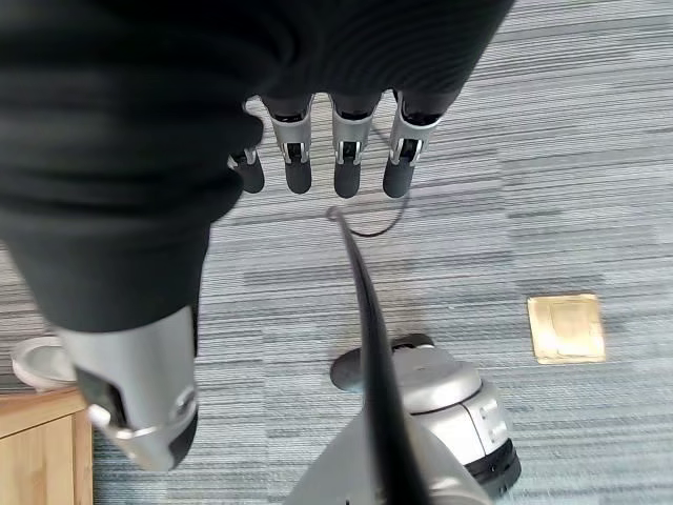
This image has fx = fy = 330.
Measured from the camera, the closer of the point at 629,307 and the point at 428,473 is the point at 428,473.
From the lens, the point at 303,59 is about 63 millimeters away.
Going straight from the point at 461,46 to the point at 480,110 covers 629 millimeters.
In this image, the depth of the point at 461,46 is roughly 68 millimeters.
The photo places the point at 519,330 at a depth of 552 millimeters.
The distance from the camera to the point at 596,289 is 545 millimeters.
